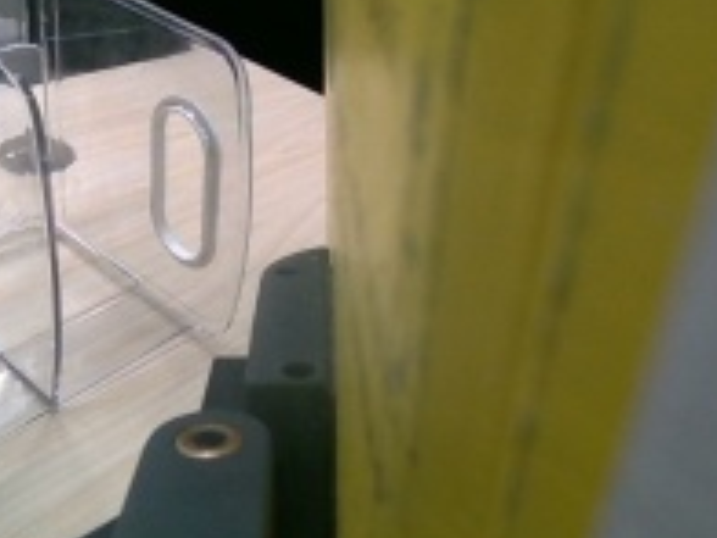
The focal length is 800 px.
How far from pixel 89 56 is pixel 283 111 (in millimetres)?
280

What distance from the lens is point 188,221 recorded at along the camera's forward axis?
35.4cm

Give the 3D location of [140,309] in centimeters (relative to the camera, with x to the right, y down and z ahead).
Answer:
(-10.9, 2.0, 38.9)

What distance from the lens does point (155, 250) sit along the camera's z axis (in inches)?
14.91

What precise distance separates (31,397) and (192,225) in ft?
0.330

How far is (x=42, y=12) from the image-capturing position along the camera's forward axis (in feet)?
1.162

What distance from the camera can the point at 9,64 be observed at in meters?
0.361

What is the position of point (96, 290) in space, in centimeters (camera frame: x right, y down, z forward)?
(-13.2, 1.1, 39.3)

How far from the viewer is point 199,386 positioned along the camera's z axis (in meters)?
0.356

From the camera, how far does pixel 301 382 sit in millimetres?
93

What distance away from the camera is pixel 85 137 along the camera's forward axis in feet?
1.225

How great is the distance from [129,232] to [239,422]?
320 millimetres

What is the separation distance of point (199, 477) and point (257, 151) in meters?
0.494

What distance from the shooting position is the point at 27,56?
366 millimetres

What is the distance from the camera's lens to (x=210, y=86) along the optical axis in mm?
306

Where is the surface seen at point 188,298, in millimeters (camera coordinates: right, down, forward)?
(-83, 14, 380)
